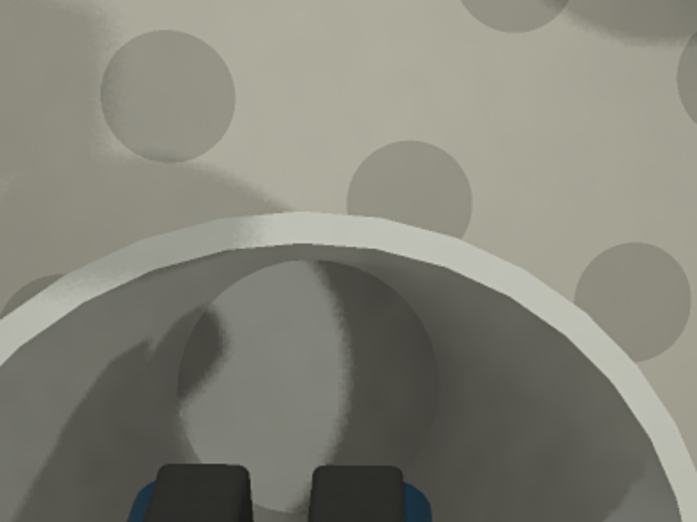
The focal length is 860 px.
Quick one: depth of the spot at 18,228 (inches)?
7.1 inches
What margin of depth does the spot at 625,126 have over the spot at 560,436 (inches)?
2.6 inches
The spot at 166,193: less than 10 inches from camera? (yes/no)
Yes
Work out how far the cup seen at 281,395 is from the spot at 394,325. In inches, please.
1.1 inches
